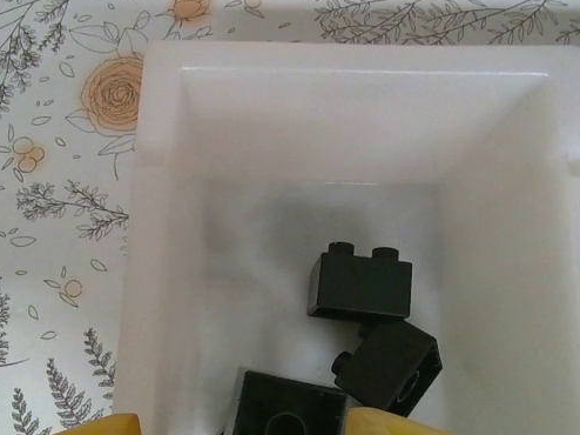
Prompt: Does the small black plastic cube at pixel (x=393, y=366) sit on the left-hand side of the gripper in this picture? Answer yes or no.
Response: No.

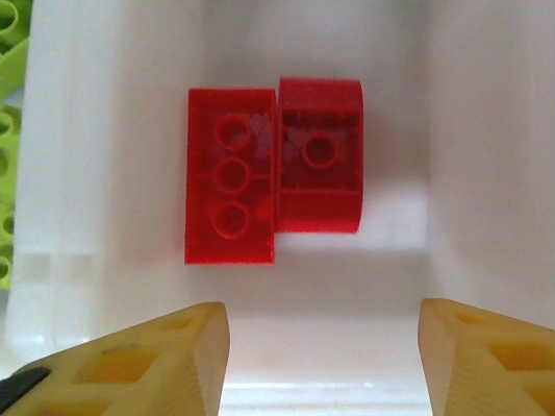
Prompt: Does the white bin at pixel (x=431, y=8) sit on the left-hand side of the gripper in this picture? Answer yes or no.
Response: No.

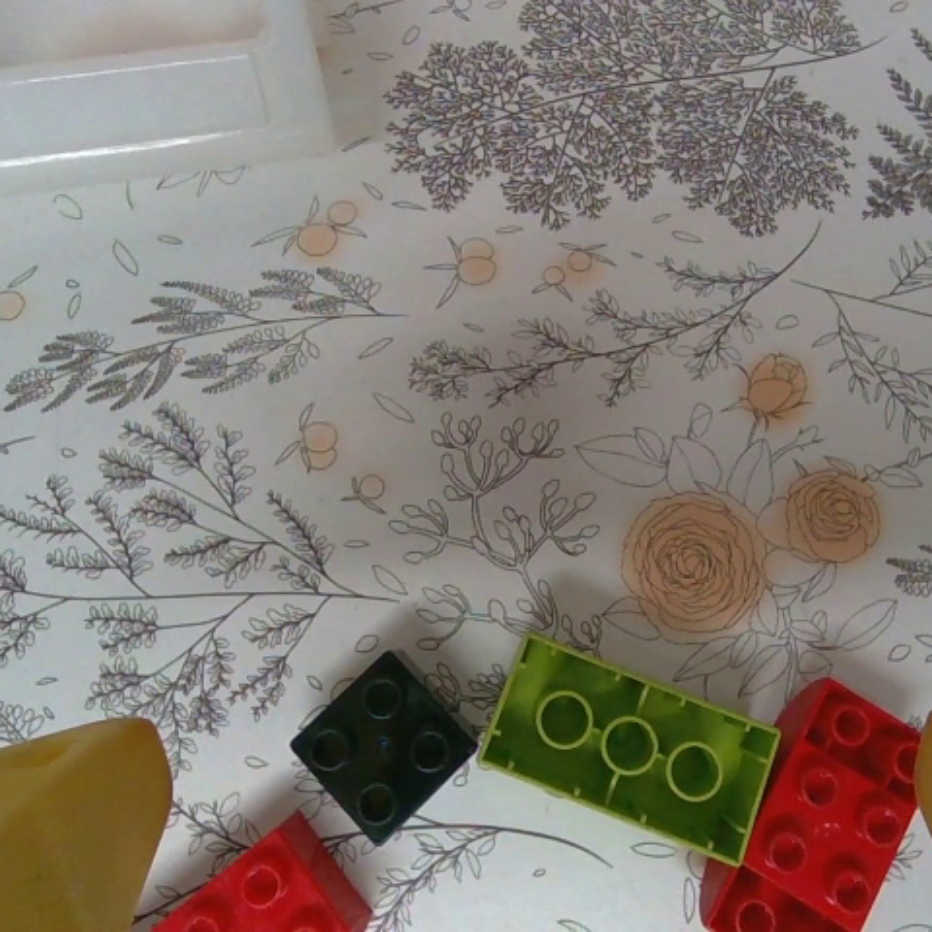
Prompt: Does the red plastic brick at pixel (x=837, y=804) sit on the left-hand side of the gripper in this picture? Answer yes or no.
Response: No.

